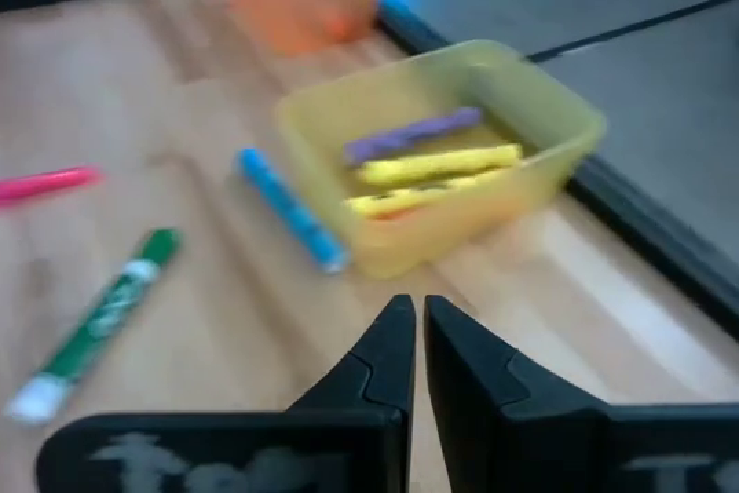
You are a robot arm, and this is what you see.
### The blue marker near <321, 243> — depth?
10.9 in

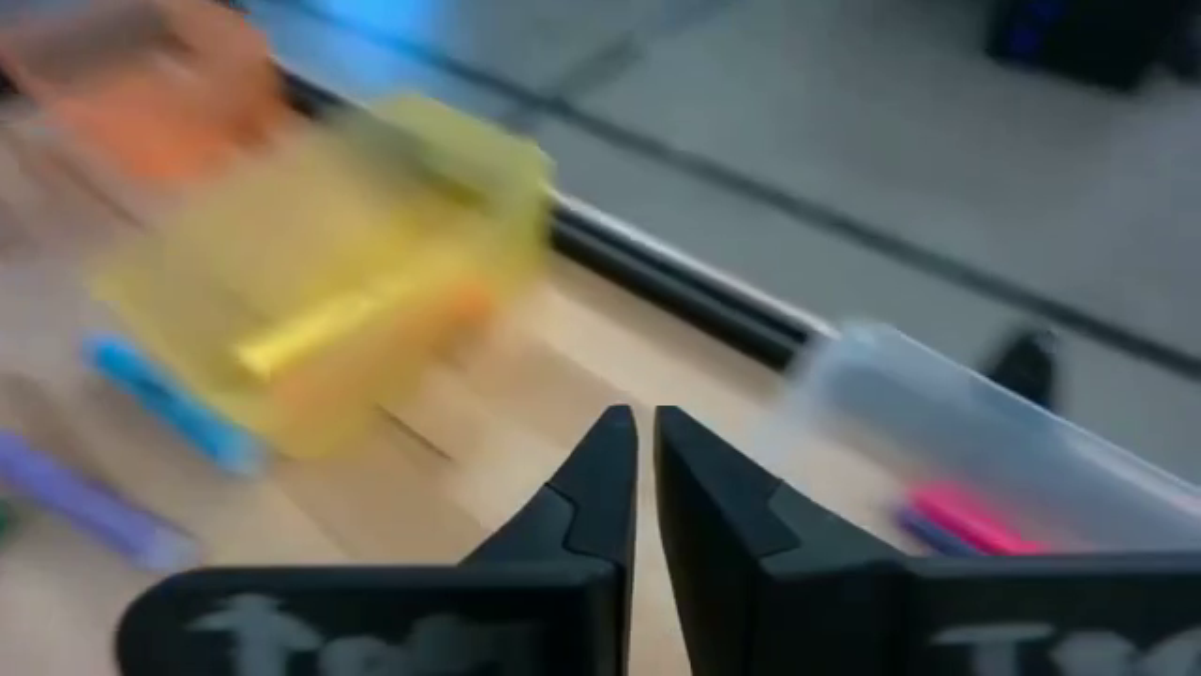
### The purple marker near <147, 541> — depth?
9.4 in

